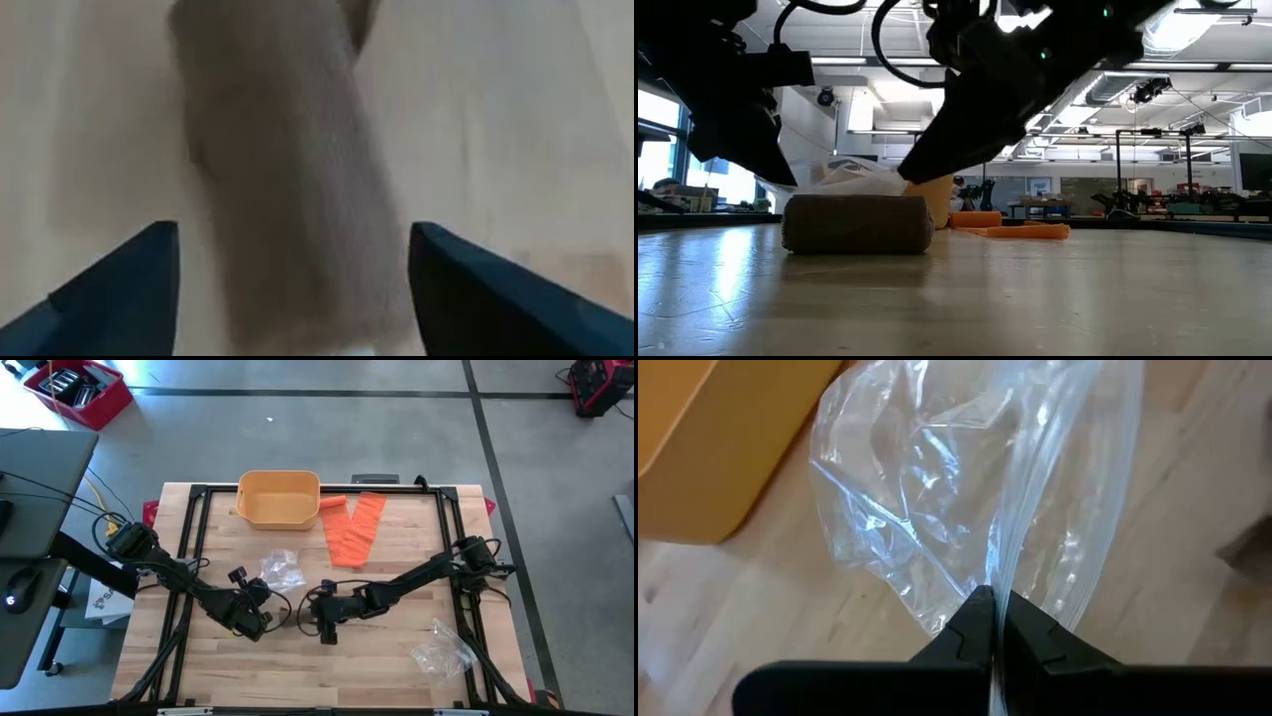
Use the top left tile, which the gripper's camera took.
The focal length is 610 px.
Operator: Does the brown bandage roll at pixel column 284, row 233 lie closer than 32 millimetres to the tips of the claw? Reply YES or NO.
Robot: YES
